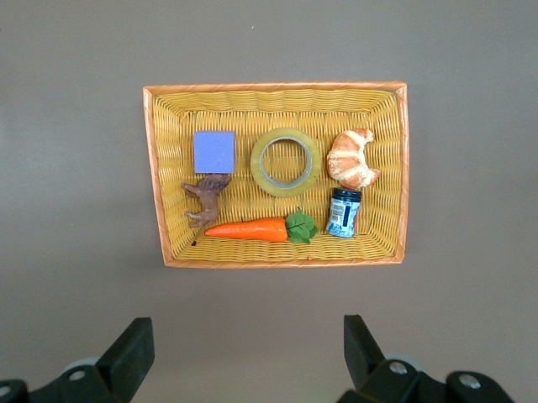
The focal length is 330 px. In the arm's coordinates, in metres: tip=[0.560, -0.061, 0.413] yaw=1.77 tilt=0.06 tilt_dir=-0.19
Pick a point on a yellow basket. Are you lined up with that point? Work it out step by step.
Yellow basket: at (276, 99)
Where the gripper would land: (267, 196)
Offset right in the image ≈ 0.017 m
Offset up in the image ≈ 0.158 m
Image right, in the arm's axes = (cos(yaw), sin(yaw)) = (cos(1.77), sin(1.77)) = (-0.198, 0.980)
Image up, in the arm's axes = (-sin(yaw), cos(yaw)) = (-0.980, -0.198)
Move = offset right × image right + offset up × image up = 0.017 × (-0.198, 0.980) + 0.158 × (-0.980, -0.198) = (-0.158, -0.015) m
Target = tip + move = (0.560, -0.061) + (-0.158, -0.015) = (0.402, -0.076) m
Distance to move = √((-0.158)² + (-0.015)²) = 0.159 m
Lined up (within 0.02 m)? 0.159 ≥ 0.02, so no
